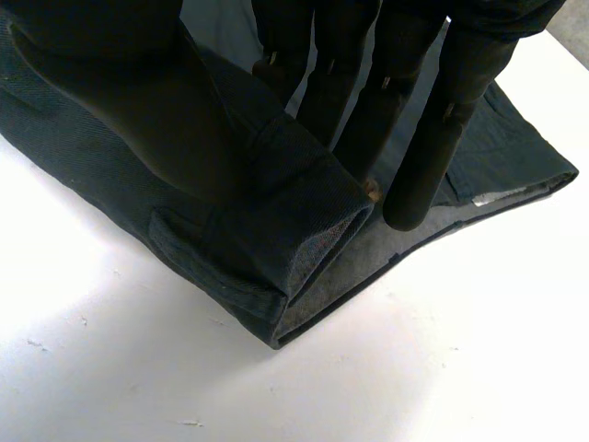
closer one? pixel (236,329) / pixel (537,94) The closer one is pixel (236,329).
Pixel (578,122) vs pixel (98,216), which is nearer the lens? Pixel (98,216) is closest.
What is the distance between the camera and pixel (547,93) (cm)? About 49.0 cm from the camera.
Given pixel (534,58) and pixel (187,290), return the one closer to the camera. Pixel (187,290).
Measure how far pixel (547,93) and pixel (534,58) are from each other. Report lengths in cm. Somewhere around 6.5 cm.
